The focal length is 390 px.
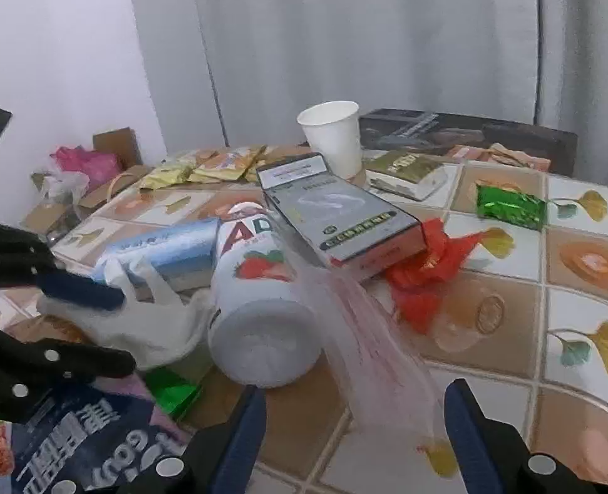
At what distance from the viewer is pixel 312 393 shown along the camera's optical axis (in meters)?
0.216

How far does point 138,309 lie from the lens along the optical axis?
22.5cm

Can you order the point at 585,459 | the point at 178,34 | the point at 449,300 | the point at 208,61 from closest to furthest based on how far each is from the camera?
1. the point at 585,459
2. the point at 449,300
3. the point at 178,34
4. the point at 208,61

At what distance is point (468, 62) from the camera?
0.915m

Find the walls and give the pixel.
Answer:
(11, 9)

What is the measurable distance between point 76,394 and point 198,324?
0.084 m

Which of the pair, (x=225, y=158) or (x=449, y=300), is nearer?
(x=449, y=300)

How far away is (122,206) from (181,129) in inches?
32.82

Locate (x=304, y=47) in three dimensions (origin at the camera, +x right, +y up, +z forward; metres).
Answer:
(-0.015, 0.642, 1.127)

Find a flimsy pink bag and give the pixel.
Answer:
(375, 347)

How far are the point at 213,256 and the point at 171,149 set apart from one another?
110.5cm

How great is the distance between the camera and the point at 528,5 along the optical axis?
66.8cm

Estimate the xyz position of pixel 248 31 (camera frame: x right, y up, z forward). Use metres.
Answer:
(-0.209, 0.749, 1.186)

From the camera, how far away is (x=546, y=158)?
1.933ft

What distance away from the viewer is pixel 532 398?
0.177 meters

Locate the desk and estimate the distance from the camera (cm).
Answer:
(588,308), 22.4 cm

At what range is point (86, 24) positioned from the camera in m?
1.121

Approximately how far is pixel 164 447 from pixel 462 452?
0.130m

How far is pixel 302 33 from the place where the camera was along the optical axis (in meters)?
1.104

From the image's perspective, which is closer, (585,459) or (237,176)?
(585,459)
